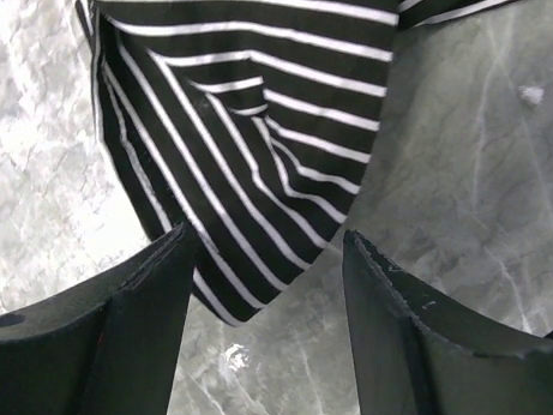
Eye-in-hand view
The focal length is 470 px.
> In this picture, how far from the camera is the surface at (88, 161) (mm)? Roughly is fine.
In camera coordinates, the surface at (88, 161) has a depth of 193 mm.
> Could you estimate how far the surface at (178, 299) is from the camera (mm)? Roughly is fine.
The range from the camera to the surface at (178, 299) is 132 mm.
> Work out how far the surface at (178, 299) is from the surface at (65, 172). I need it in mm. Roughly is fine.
Measured point to point, the surface at (178, 299) and the surface at (65, 172) are 97 mm apart.
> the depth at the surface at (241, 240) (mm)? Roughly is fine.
The depth of the surface at (241, 240) is 156 mm.
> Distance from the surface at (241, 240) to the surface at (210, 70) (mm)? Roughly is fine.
The estimated distance from the surface at (241, 240) to the surface at (210, 70) is 55 mm.
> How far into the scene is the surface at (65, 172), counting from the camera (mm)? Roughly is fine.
In this image, the depth of the surface at (65, 172) is roughly 196 mm.
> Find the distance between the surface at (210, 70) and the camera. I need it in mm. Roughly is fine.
Along the camera's viewing axis, the surface at (210, 70) is 144 mm out.
